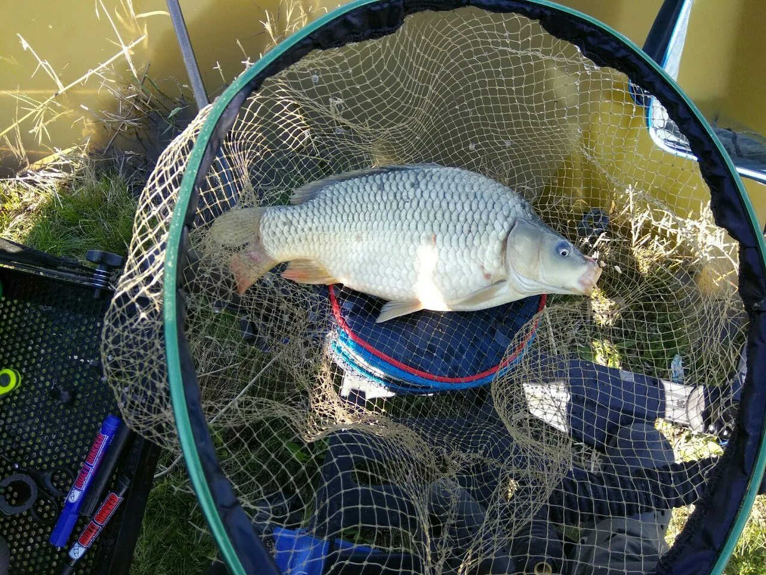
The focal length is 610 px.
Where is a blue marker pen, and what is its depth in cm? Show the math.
Pixel: (82, 482)
Endpoints: (55, 545), (114, 416)
Span in the image = sqrt((114 - 55)^2 + (545 - 416)^2) = 142 px
True span: about 13.5 cm
Depth = focal length * true span / span in the image = 610 * 13.5 / 142 = 58.0 cm
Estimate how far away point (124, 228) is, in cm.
85.2
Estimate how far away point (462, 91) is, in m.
0.858
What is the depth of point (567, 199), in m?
0.839
